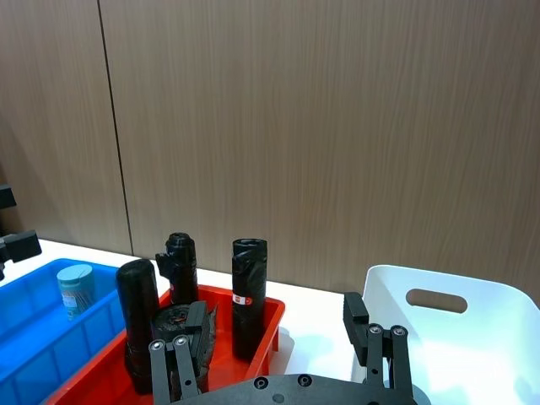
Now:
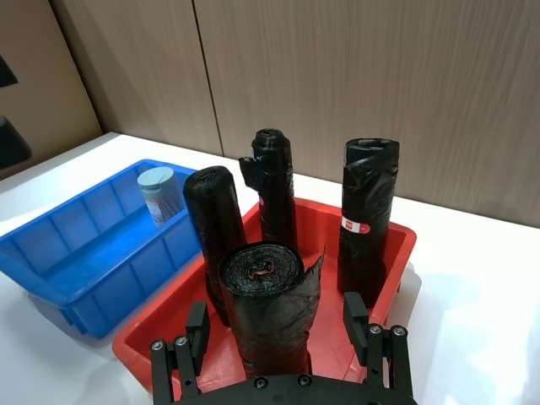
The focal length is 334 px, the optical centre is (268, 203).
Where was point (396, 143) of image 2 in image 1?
[265, 241]
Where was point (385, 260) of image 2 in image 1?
[264, 325]
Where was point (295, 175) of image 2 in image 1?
[198, 269]
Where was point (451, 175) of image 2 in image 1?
[312, 263]
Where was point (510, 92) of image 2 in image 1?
[336, 208]
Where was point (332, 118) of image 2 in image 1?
[226, 224]
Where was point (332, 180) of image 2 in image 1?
[226, 272]
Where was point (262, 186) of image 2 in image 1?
[173, 275]
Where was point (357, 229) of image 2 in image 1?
[243, 302]
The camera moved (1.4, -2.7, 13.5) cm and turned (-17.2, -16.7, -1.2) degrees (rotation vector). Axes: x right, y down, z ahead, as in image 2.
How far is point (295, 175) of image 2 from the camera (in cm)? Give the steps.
Match in image 1: (198, 269)
Lens distortion: small
Corrected for the turn = (198, 269) rotated by (17.2, 16.7, 1.2) degrees = (297, 166)
Shift in y = 166 − 175 = -9 px, too small to triangulate
Depth ≈ 58.0 cm
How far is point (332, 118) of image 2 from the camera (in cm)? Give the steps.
Match in image 1: (226, 224)
Lens distortion: small
Corrected for the turn = (226, 224) rotated by (17.2, 16.7, 1.2) degrees = (326, 121)
Shift in x = 326 − 332 = -6 px, too small to triangulate
Depth ≈ 49.1 cm
